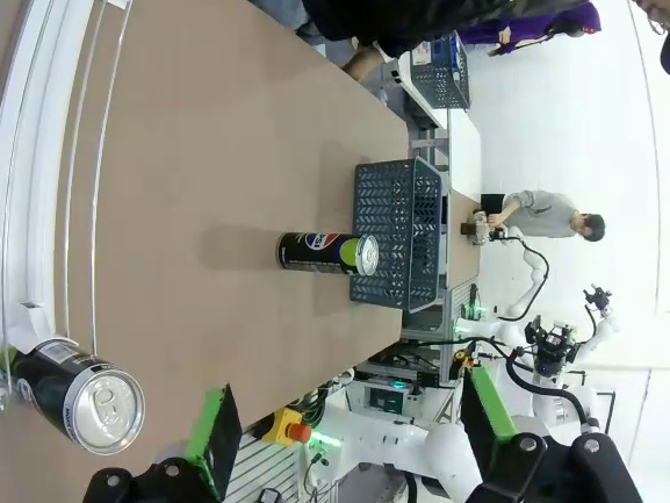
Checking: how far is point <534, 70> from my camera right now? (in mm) 4284 millimeters
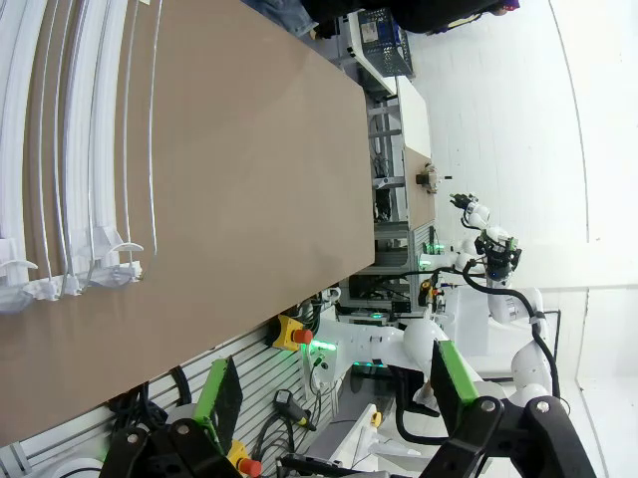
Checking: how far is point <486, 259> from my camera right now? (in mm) 1066 millimeters
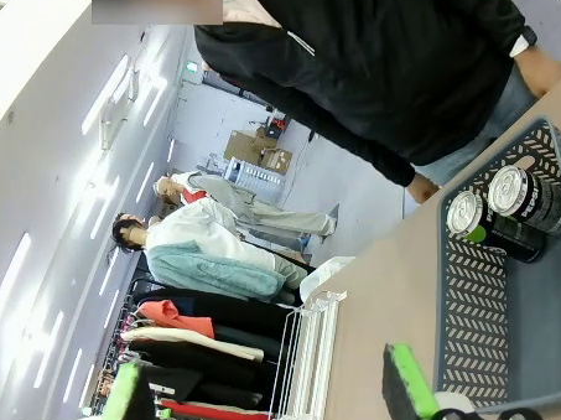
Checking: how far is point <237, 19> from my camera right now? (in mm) 715 millimeters
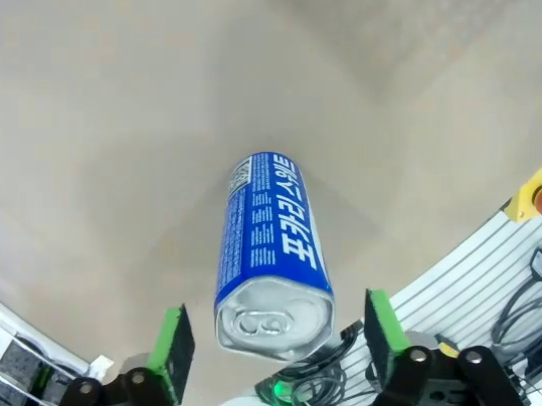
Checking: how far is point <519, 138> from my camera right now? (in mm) 246 millimeters
